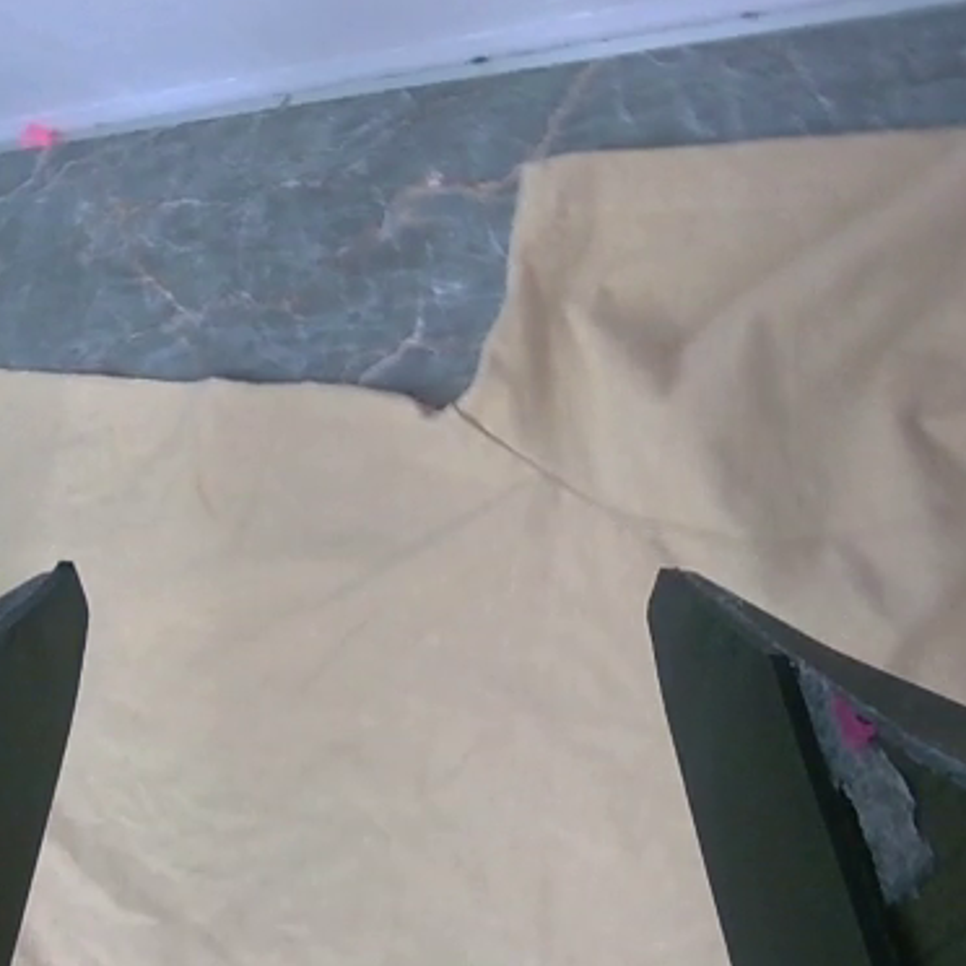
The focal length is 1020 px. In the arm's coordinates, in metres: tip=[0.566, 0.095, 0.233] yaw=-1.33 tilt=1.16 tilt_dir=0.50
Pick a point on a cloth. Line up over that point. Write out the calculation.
Cloth: at (370, 827)
Where the gripper would land: (697, 645)
Error right in the image ≈ -0.127 m
Error up in the image ≈ -0.065 m
Image right, in the arm's axes = (cos(yaw), sin(yaw)) = (cos(-1.33), sin(-1.33)) = (0.238, -0.971)
Image up, in the arm's axes = (-sin(yaw), cos(yaw)) = (0.971, 0.238)
Move = error right * image right + error up * image up = -0.127 * (0.238, -0.971) + (-0.065) * (0.971, 0.238) = (-0.093, 0.108) m
Goal = tip + move = (0.566, 0.095) + (-0.093, 0.108) = (0.473, 0.203) m
Distance to move = sqrt((-0.093)^2 + 0.108^2) = 0.143 m
Lined up already (within 0.02 m)? 0.143 >= 0.02, so no
